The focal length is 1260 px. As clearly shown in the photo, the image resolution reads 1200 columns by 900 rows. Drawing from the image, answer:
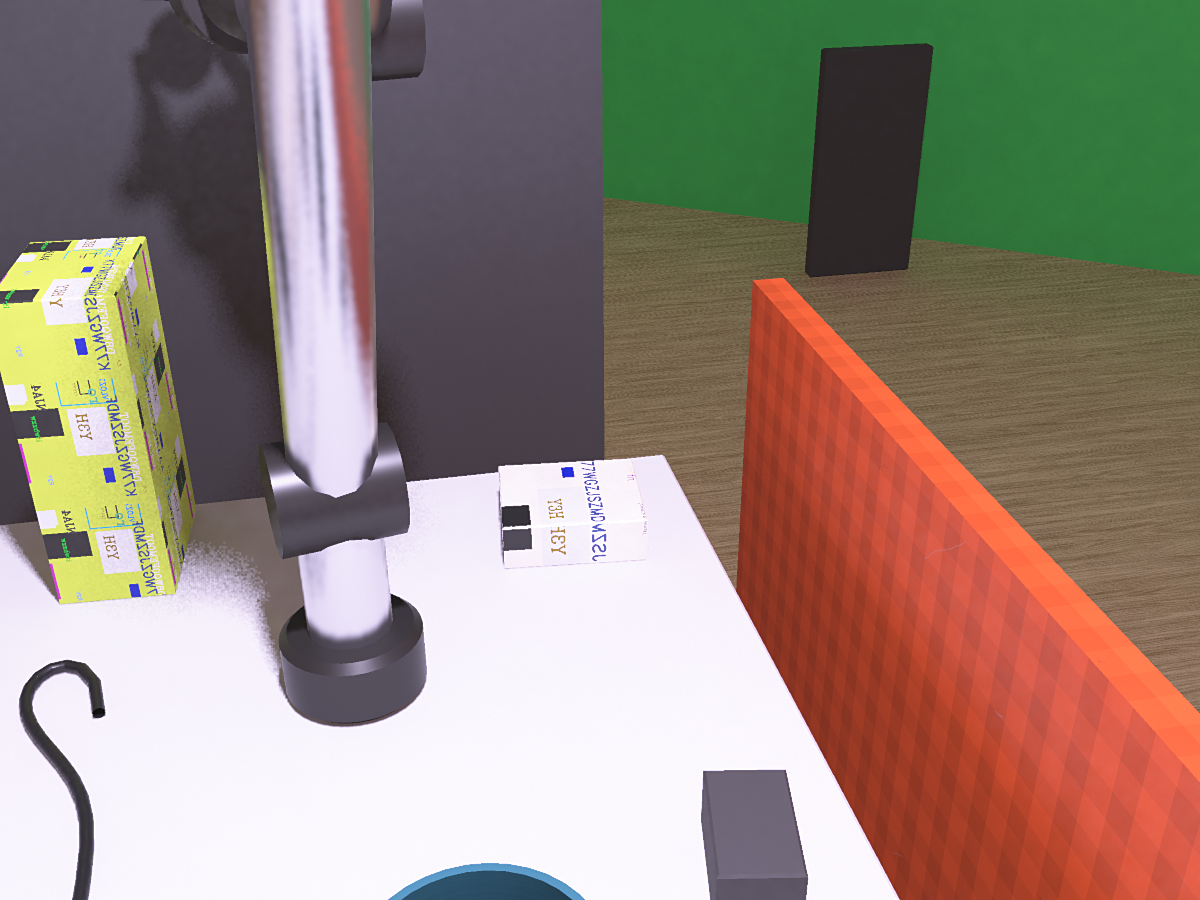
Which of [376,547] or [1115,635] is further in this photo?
[376,547]

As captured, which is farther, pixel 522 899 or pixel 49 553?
pixel 49 553

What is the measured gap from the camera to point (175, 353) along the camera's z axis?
969 millimetres

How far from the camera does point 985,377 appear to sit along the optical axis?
8.809 feet

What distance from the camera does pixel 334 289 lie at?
46.0 cm

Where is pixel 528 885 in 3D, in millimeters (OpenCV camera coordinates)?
(-21, 131, 377)

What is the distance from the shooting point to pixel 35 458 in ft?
2.076

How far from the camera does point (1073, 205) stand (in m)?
3.273

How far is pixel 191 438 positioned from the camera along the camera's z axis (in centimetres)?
100.4

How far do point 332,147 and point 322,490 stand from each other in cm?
16.8

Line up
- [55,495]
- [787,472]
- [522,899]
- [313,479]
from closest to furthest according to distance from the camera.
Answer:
[522,899], [313,479], [55,495], [787,472]

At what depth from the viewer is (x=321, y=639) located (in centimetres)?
58.1

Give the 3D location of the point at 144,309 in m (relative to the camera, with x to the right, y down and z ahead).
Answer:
(-0.239, -0.074, 0.661)

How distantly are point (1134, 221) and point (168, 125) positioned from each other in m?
2.898

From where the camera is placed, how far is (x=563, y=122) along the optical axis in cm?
94.7

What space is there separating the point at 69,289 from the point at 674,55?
3.160 m

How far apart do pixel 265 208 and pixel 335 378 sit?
0.075 meters
